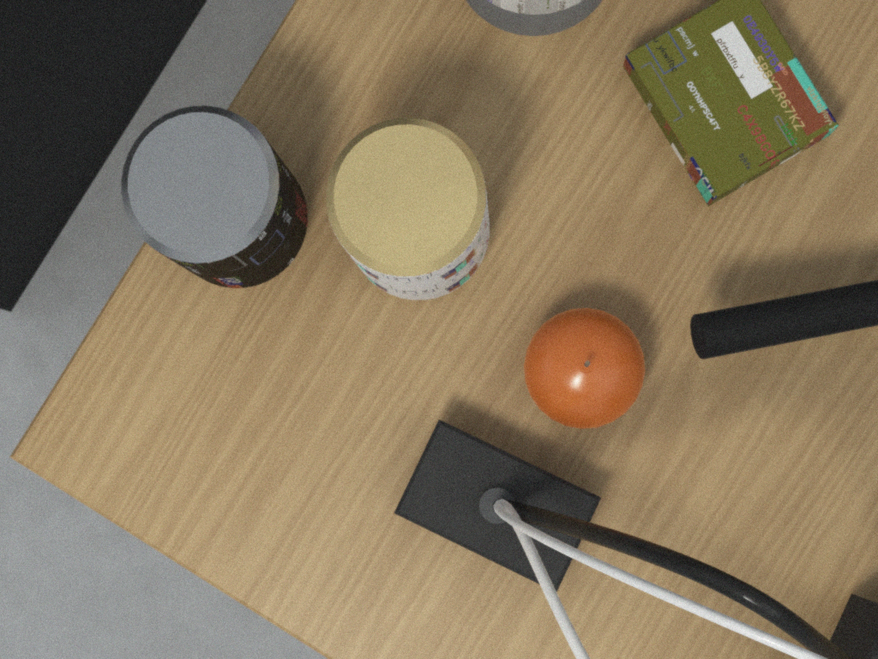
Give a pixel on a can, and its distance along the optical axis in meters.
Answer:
(410, 208), 0.719 meters

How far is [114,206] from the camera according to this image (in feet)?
5.78

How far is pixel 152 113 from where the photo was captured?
1769 millimetres

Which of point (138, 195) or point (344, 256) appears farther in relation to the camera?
point (344, 256)

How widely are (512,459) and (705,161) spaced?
181 millimetres

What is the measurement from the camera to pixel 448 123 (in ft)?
2.74

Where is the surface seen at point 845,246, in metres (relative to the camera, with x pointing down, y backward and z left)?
(-0.043, -0.818, -0.212)

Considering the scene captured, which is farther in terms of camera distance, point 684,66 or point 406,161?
point 684,66

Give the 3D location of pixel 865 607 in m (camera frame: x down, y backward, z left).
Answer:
(0.134, -0.761, -0.207)

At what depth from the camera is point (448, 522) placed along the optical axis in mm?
782

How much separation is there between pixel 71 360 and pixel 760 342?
1.175ft

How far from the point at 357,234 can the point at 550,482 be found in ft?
0.54

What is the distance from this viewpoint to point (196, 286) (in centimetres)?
83.2

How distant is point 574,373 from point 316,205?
0.565 feet

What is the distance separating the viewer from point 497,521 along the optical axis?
0.78m

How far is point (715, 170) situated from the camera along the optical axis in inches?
31.43

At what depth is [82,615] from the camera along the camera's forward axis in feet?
5.65

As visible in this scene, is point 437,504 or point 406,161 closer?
point 406,161
